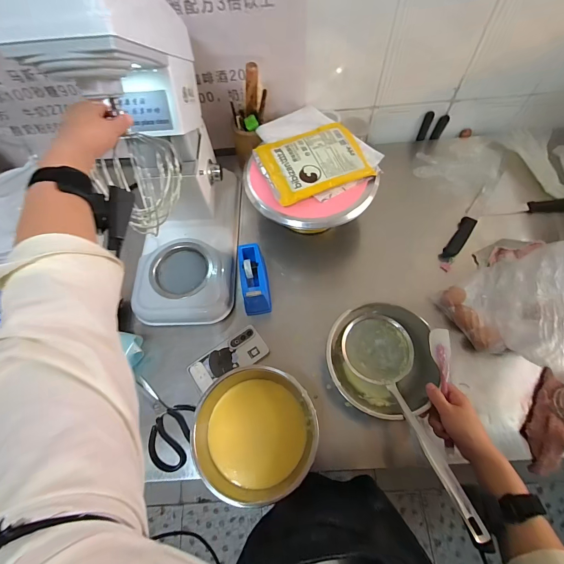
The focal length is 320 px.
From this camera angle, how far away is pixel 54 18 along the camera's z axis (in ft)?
1.087

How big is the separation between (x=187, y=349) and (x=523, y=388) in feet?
2.221

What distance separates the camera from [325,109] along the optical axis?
0.795 m

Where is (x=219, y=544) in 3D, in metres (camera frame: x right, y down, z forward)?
(-0.226, 0.943, 1.132)

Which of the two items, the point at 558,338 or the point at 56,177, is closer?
the point at 56,177

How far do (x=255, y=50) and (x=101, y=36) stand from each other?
433mm

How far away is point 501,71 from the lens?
76.6cm

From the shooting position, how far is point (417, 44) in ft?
2.255

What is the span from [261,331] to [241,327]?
2.01 inches

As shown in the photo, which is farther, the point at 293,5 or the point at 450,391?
the point at 293,5

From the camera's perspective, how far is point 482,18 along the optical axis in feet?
2.134

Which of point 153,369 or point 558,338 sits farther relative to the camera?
point 153,369

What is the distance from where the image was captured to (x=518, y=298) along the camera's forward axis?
0.560 m

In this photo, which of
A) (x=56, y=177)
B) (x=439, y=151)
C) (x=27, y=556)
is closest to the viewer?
(x=27, y=556)

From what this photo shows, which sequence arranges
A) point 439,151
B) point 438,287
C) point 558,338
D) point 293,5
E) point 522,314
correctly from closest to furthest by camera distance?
point 558,338 < point 522,314 < point 293,5 < point 438,287 < point 439,151

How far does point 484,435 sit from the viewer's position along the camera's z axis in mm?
455

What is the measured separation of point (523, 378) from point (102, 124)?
83.6cm

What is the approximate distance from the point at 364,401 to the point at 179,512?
1.021m

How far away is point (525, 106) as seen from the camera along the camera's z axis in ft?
2.672

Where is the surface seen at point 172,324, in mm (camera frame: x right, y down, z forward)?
(-236, 93, 683)

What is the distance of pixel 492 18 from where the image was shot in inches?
25.60

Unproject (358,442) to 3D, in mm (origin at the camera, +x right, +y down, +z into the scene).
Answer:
(146, 308, 603)

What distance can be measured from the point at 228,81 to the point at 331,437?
804mm
